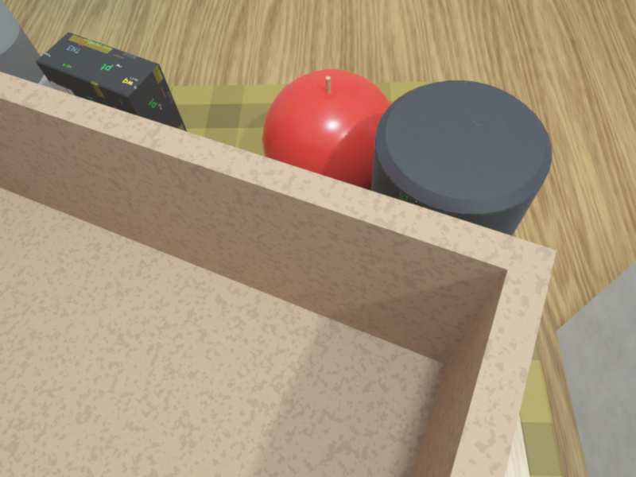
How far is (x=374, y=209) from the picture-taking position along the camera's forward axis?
17.6 centimetres

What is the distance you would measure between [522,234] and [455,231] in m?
0.902

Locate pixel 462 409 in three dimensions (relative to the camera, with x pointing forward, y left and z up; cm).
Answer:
(15.2, -4.5, -5.4)

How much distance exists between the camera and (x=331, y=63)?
1.274m

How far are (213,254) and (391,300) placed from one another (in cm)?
10.6

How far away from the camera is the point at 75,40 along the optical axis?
29.8 centimetres

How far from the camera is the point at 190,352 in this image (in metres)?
0.274

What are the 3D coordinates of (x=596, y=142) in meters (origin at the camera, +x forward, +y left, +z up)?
(1.099, -0.632, 0.217)

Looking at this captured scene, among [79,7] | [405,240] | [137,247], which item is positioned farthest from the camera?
[79,7]

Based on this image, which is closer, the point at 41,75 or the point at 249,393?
the point at 249,393

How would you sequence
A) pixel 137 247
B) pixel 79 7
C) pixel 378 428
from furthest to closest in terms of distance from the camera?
1. pixel 79 7
2. pixel 137 247
3. pixel 378 428

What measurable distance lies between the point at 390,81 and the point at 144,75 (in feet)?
3.404

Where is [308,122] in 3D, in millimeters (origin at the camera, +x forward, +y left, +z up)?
(262, 5, 63)

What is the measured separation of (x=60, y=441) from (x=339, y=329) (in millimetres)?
158

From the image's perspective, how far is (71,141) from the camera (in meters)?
0.223

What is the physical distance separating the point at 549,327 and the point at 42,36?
1.514 metres

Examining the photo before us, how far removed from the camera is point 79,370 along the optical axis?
0.272 meters

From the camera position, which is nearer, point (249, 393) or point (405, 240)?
point (405, 240)

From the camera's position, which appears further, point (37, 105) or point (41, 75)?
point (41, 75)

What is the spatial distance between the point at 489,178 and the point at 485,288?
1.78 inches

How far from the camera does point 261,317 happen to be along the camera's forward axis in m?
0.282

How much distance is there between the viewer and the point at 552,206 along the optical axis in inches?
40.20

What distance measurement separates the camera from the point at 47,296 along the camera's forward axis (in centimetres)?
29.6
